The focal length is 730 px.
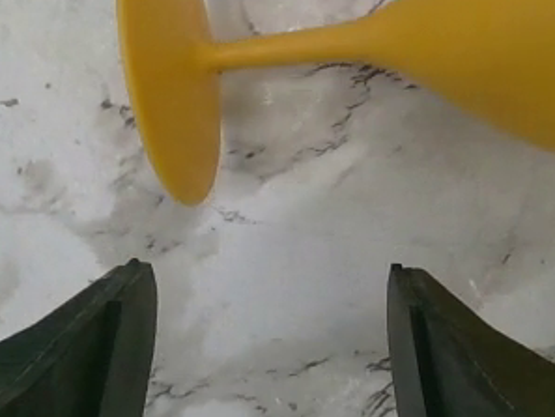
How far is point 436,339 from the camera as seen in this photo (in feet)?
0.349

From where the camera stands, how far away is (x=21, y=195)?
246 millimetres

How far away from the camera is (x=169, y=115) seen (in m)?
0.173

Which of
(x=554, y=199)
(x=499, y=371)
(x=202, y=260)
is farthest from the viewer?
(x=202, y=260)

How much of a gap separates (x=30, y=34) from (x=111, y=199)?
0.059 m

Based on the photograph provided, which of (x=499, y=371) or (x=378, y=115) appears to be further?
(x=378, y=115)

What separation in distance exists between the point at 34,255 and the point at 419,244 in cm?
12.7

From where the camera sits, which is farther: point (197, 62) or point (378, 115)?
point (378, 115)

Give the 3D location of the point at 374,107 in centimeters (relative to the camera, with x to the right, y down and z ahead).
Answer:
(3.0, -3.1, 22.3)

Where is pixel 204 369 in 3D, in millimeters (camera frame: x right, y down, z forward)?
(-24, 53, 244)

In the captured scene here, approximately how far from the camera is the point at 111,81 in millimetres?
235

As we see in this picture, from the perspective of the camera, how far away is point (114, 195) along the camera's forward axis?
240 millimetres

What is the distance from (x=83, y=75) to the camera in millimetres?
236

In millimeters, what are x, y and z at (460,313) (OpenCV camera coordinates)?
(28, 16, 112)

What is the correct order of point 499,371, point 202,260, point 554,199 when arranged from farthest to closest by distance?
point 202,260 > point 554,199 > point 499,371

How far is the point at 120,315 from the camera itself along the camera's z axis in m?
0.123

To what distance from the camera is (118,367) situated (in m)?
0.124

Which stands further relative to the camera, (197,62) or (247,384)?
(247,384)

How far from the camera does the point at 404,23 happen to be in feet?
0.554

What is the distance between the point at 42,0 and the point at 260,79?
0.075 meters

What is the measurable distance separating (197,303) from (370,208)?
65 mm

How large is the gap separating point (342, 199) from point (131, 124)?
2.82 inches

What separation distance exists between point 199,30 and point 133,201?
2.60 inches
